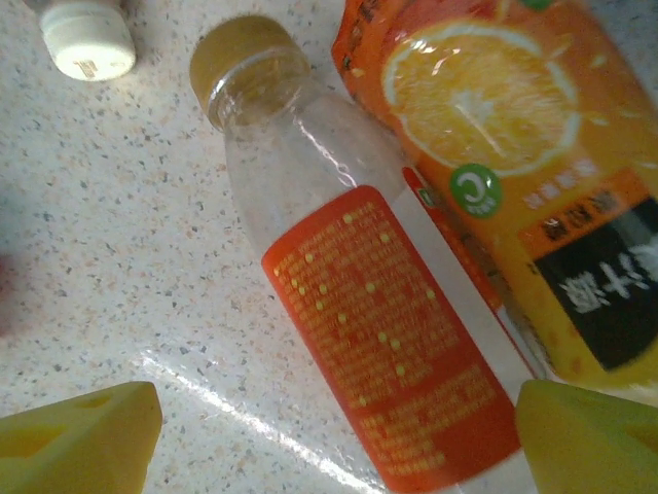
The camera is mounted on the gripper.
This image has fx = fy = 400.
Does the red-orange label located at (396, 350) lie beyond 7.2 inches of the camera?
No
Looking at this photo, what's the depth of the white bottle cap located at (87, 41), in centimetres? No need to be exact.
16 centimetres
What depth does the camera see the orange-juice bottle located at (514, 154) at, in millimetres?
95 millimetres
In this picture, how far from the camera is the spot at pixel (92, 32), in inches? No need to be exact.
6 inches
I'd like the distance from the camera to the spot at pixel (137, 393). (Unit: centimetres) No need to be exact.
8 centimetres
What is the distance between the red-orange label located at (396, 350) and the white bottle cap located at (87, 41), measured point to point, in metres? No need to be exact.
0.17 metres
